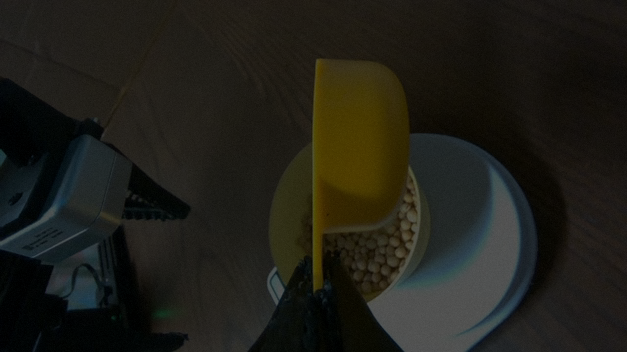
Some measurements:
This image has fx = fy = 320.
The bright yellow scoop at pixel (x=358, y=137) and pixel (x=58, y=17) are 851 mm apart.
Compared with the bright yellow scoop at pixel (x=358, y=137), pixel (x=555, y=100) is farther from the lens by 117 mm.
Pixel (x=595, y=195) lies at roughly 191 mm from the camera.
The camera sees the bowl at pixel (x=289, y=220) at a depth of 254 mm.
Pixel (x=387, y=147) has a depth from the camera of 101 mm.
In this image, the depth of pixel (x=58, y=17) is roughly 666 mm.
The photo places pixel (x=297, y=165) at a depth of 246 mm.
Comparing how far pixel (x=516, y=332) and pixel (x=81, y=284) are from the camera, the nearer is pixel (x=516, y=332).
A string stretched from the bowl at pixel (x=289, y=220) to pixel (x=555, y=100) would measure 208 mm.
